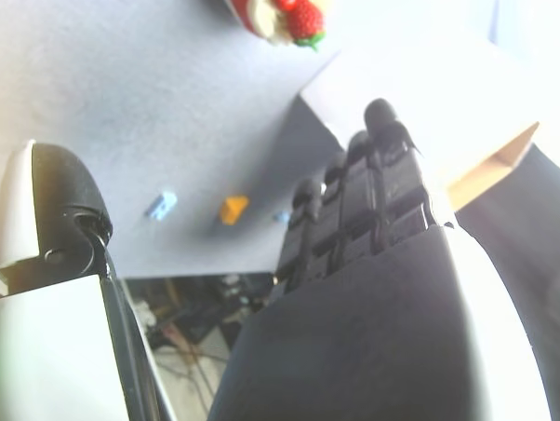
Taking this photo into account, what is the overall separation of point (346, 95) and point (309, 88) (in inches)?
1.75

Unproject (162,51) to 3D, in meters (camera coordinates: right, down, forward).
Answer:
(-0.083, -0.112, 0.227)

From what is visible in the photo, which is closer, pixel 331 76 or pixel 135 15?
pixel 135 15

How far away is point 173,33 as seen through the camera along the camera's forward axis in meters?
0.221

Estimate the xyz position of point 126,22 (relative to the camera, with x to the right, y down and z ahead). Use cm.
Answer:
(-9.6, -11.7, 20.3)

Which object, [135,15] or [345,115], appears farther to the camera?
[345,115]

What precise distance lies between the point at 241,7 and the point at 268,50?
7.7 centimetres

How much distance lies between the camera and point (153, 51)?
0.225m

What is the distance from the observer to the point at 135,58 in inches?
8.76

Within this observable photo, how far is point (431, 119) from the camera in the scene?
0.244 metres

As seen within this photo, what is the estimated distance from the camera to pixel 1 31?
0.176 metres

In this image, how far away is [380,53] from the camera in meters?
0.281

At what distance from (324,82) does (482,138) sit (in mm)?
156

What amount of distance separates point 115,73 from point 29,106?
59 millimetres

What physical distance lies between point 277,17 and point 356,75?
0.121 meters

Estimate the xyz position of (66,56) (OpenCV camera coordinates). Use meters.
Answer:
(-0.132, -0.095, 0.201)

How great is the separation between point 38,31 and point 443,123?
27.5 cm

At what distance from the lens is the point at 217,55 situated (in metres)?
0.249

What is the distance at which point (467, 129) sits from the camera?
22.8cm

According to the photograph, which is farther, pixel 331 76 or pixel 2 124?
pixel 331 76

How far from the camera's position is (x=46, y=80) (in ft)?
0.677
